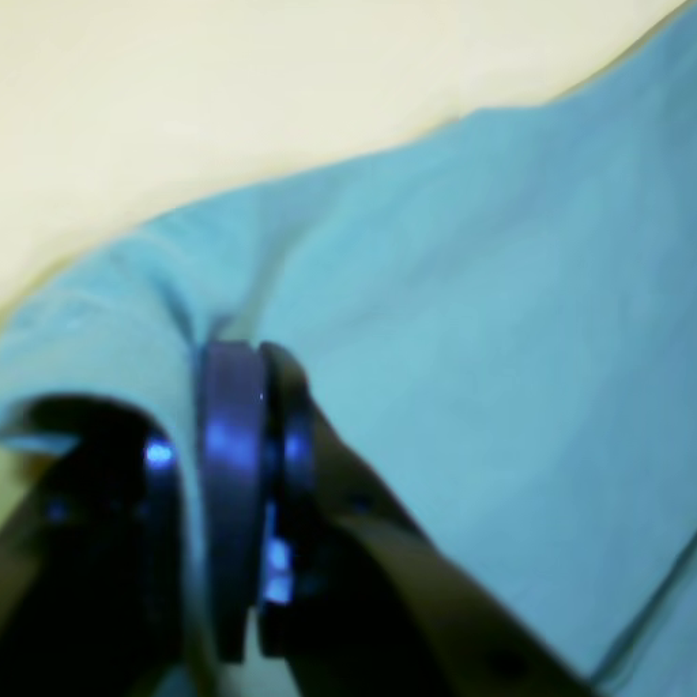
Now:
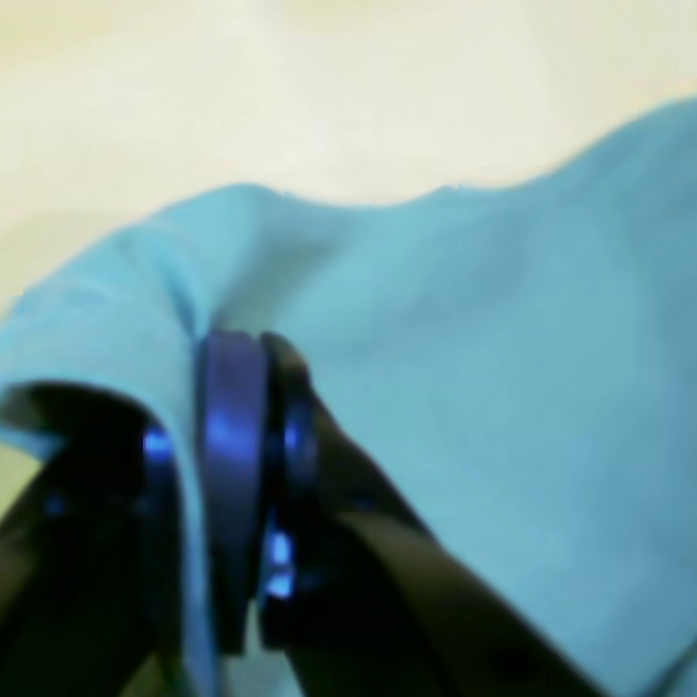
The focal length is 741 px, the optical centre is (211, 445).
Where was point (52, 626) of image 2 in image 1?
on the gripper
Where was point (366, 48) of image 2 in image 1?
out of view
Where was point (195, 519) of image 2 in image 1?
moved
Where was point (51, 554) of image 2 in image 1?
on the gripper
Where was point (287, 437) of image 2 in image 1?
on the gripper
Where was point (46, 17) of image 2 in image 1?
out of view
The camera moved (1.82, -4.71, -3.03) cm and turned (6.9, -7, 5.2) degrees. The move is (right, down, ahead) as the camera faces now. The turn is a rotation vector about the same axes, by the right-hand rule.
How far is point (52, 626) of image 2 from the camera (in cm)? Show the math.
In image 1: it moves with the camera, so can't triangulate
Depth by eye: about 7.7 cm
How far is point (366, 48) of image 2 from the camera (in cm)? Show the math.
In image 1: out of view, so can't triangulate
Depth by eye: about 20.1 cm
